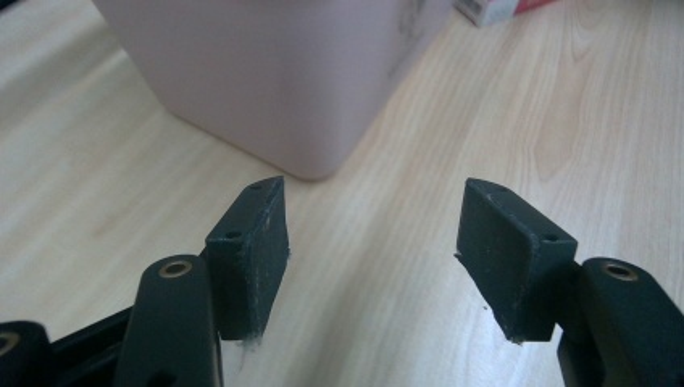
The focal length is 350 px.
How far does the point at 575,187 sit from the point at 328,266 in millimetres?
160

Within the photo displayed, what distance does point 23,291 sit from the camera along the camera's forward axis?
7.40 inches

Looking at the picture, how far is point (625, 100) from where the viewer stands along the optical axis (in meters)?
0.251

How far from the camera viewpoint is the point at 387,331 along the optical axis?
0.175m

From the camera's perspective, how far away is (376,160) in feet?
0.753

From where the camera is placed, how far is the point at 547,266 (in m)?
0.073

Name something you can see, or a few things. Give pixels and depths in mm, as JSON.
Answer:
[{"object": "box", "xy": [266, 79], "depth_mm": 160}]

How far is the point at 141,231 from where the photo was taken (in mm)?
206

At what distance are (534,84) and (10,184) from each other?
1.210ft

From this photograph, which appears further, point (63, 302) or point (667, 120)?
point (667, 120)

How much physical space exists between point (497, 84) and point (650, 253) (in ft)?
0.479

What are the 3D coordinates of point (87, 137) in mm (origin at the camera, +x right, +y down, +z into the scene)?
(-179, -39, 244)

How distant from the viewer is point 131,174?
0.227 m

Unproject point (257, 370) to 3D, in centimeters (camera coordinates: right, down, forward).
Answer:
(-4.1, 8.4, 16.7)

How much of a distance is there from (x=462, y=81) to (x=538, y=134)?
6.8 cm

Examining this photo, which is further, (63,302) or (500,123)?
(500,123)

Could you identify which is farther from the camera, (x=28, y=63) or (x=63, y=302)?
(x=28, y=63)

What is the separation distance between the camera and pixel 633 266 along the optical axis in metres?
0.069
